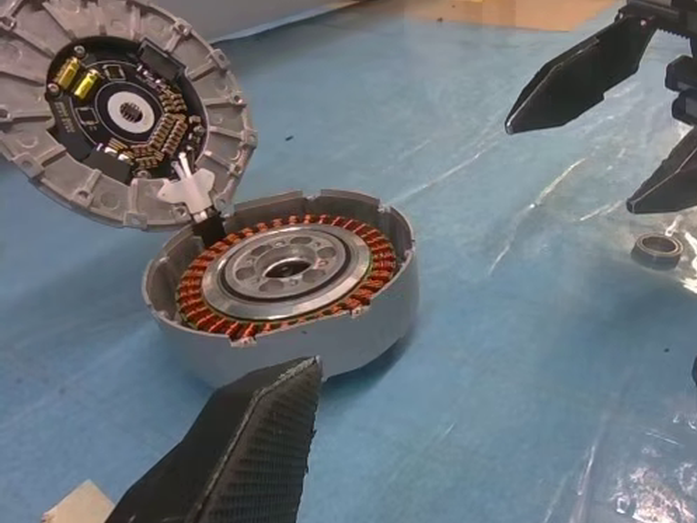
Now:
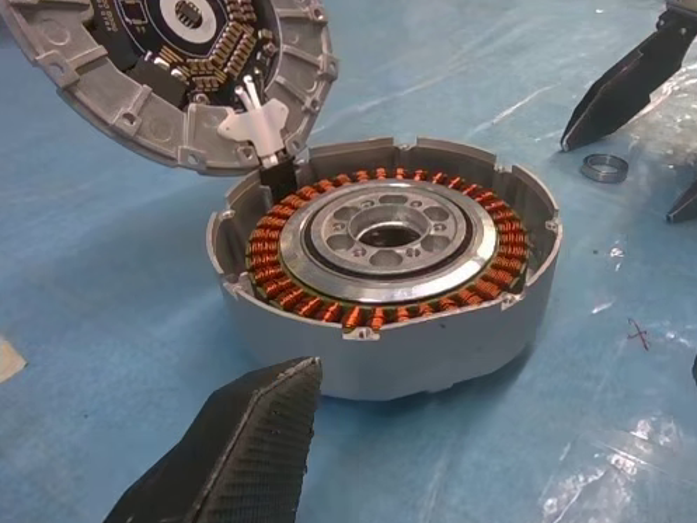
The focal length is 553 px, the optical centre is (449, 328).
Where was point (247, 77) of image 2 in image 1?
[181, 154]
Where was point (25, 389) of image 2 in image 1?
[16, 402]
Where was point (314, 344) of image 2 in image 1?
[215, 354]
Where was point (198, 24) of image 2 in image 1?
[139, 118]
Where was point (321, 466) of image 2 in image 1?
hidden
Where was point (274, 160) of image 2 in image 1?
[203, 215]
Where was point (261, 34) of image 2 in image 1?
[191, 119]
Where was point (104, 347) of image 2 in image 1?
[77, 368]
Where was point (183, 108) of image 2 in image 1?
[128, 183]
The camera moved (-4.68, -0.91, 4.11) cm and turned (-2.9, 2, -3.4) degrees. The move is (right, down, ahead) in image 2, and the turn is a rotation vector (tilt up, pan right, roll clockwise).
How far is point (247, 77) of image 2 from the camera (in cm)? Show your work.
Match in image 1: (181, 154)
Lens distortion: small
With the camera's turn undone = (181, 154) rotated by (2.9, -2, 3.4) degrees = (164, 102)
Parallax in x = 164 − 247 = -83 px
Pixels from centre = 164 − 449 = -285 px
Depth = (focal length × move right − pixels from centre × move ahead) ÷ parallax = (553 × (-4.68) − (-285) × 4.11) ÷ (-83) = (-2588.04 − (-1171.35)) ÷ (-83) = -1416.69 ÷ (-83) = 17.1 cm
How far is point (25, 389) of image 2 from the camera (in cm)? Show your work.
Match in image 1: (16, 402)
Lens distortion: too large to triangulate
Depth ≈ 14.9 cm
